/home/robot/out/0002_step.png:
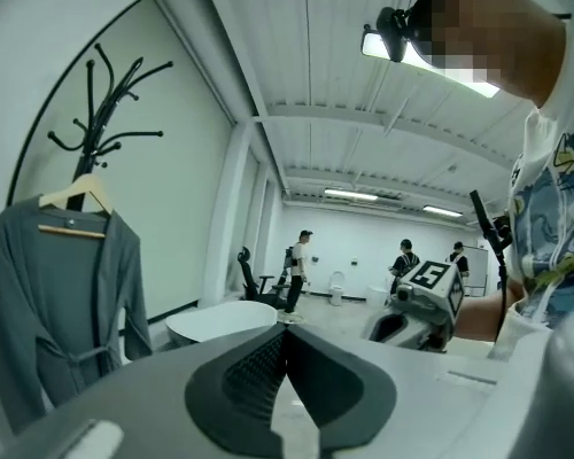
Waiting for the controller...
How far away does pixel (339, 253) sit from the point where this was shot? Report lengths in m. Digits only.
3.88
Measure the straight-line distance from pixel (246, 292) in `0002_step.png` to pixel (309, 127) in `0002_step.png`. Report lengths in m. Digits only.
2.30
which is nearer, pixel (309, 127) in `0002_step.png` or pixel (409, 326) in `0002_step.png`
pixel (409, 326) in `0002_step.png`
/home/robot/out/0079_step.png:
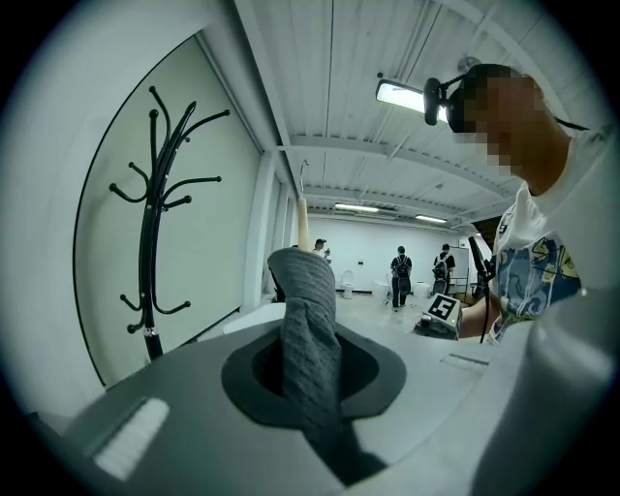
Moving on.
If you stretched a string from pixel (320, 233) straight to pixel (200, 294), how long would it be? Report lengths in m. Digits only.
3.40
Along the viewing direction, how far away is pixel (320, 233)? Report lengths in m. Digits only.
4.06
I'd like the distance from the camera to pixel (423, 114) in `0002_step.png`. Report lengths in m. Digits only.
1.46
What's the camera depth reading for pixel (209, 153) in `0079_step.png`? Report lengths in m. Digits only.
0.82
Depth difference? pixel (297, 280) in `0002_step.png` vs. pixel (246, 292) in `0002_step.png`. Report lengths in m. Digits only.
0.98
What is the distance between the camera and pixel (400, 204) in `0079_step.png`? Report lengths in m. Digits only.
3.10
